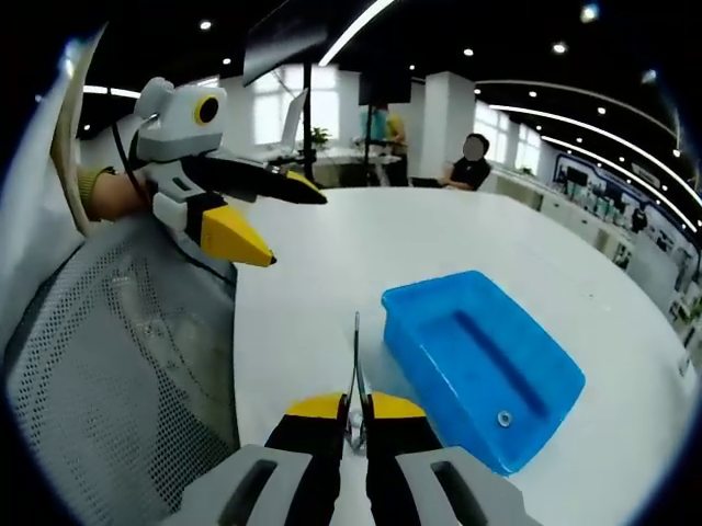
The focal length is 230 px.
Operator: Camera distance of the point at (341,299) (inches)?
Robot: 10.5 in
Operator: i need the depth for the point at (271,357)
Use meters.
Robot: 0.194 m
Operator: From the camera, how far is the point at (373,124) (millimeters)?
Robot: 1529 mm
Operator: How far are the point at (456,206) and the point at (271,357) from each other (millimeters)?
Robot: 660 mm
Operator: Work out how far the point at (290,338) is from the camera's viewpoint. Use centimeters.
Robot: 21.5 cm
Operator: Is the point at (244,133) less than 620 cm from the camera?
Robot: yes
